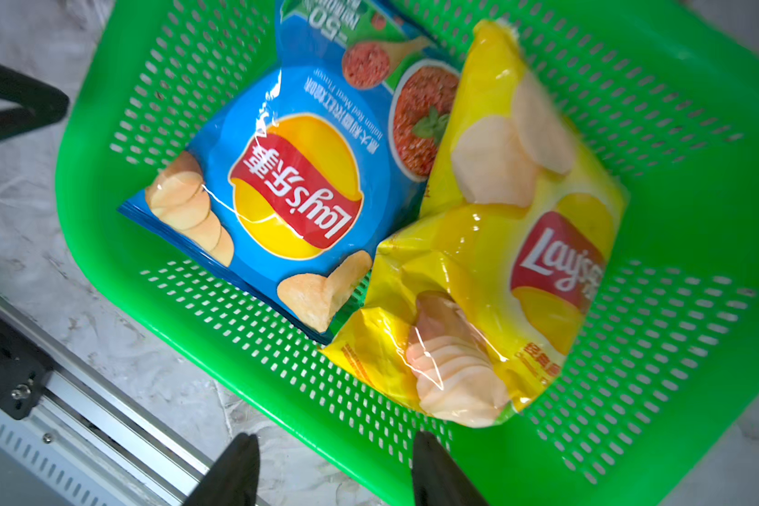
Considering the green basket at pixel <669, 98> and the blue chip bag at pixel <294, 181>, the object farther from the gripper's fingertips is the green basket.
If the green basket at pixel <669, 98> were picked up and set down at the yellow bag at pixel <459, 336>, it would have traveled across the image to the left.
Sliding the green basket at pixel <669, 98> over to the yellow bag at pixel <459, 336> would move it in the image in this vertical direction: down.
